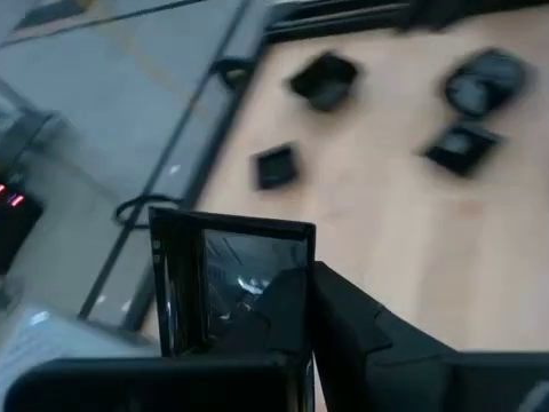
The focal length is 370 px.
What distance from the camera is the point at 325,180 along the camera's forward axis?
458 millimetres

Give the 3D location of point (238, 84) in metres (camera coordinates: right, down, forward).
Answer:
(-0.060, -0.200, 0.608)

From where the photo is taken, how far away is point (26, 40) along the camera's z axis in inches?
155.29

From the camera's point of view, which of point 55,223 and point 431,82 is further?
point 55,223

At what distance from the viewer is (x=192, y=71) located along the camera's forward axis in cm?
236.1

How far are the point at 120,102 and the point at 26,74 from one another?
166.4 centimetres

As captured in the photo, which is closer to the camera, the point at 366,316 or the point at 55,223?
the point at 366,316

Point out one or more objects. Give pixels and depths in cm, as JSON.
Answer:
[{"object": "square plate", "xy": [229, 284], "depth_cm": 11.8}]

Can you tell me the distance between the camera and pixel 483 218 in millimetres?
362

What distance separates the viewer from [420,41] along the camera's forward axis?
514mm

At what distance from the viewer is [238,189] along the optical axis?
0.506 meters

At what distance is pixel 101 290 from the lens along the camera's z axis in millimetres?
1663

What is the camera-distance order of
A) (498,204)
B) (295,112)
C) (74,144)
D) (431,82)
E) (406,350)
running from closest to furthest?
(406,350) < (498,204) < (431,82) < (295,112) < (74,144)

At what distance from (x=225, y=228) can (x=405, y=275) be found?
29.5 centimetres

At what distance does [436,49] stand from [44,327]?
546mm

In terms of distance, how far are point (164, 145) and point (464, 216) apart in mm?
1912

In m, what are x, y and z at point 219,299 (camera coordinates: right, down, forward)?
(-0.018, 0.031, 0.121)

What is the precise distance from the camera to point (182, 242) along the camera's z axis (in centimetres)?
11.8
